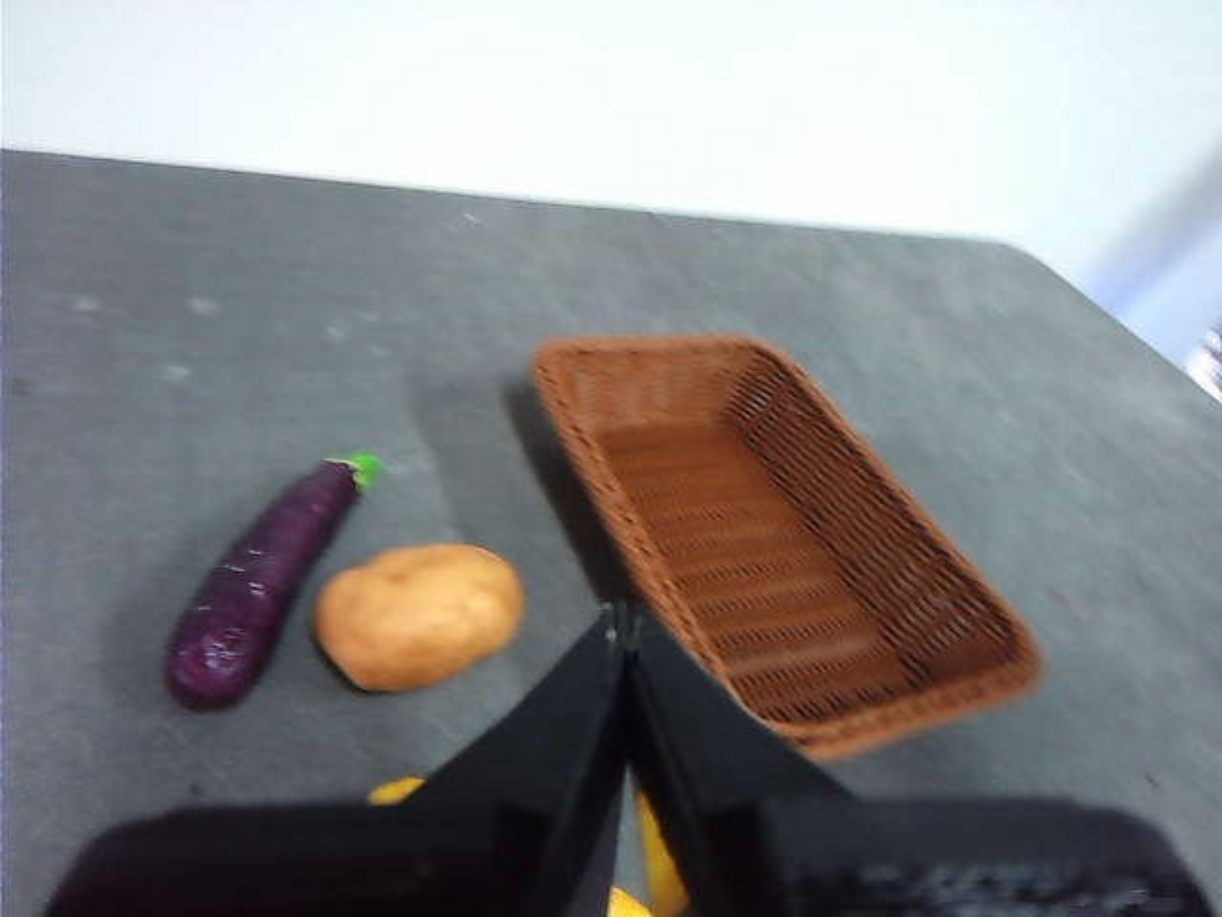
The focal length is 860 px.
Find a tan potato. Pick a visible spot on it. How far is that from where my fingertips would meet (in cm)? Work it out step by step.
Where the fingertips would meet: pixel (625, 635), depth ≈ 13.3 cm
Tan potato: pixel (405, 619), depth ≈ 35.9 cm
Ahead = object depth - fingertip depth = 35.9 - 13.3 = 22.6 cm
Right of the fingertips ≈ -9.1 cm
Down from the fingertips ≈ 3.9 cm
Straight-line distance = √(ahead² + right² + down²) = √(22.6² + (-9.1)² + 3.9²) = 24.7 cm
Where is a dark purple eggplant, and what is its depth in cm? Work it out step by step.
Location: (231, 621)
Opposite edges: (228, 551), (296, 590)
Span in the image = √((296 - 228)² + (590 - 551)²) = 78 px
Real span ≈ 3.3 cm
Distance from the camera = focal length × real span / span in the image = 860 × 3.3 / 78 = 36.4 cm
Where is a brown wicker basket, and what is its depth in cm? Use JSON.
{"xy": [774, 543], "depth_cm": 53.1}
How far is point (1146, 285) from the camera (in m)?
1.297
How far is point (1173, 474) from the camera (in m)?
0.758
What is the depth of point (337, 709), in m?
0.377
